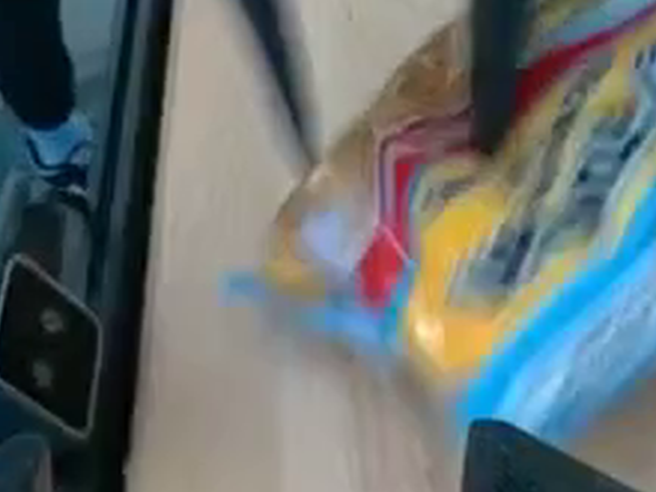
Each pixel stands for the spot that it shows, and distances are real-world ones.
[INFO] the spot at pixel column 76, row 314 to the spot at pixel column 627, row 138 dist: 156 mm
[INFO] measured depth of the spot at pixel column 308, row 40: 359 mm
[INFO] the spot at pixel column 243, row 287 distance from viewpoint: 299 mm
[INFO] greater camera distance (the spot at pixel column 386, row 150, the spot at pixel column 260, row 126): the spot at pixel column 260, row 126
[INFO] closer to camera (the spot at pixel column 627, row 138 vs the spot at pixel column 76, row 314): the spot at pixel column 627, row 138
[INFO] measured depth of the spot at pixel column 272, row 424: 264 mm
